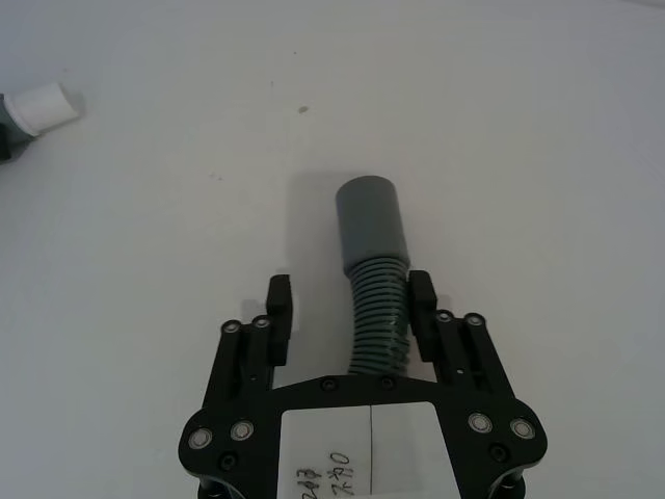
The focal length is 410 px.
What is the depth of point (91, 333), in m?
0.170
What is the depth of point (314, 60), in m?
0.224
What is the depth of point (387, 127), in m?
0.203
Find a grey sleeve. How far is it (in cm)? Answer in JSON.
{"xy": [369, 220], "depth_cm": 16.5}
